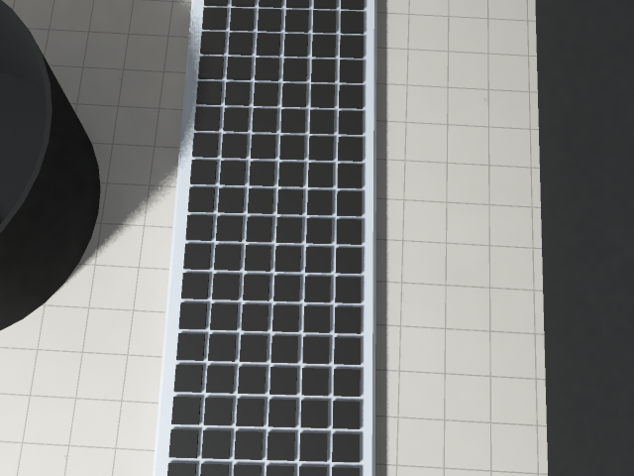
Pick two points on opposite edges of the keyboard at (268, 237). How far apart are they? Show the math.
Real size ≈ 12.9 cm
Edges: (173, 237), (376, 238)
Size in pixels = √((376 - 173)² + (238 - 237)²) = 203 px
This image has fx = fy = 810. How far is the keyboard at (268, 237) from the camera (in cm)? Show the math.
Depth = focal length · real size / size in pixels = 810 · 12.9 / 203 = 51.5 cm
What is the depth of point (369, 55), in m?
0.55
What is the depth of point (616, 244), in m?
0.39
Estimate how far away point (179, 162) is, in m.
0.53
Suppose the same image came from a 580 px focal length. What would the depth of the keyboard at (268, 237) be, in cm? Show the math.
Depth = focal length · real size / size in pixels = 580 · 12.9 / 203 = 36.9 cm
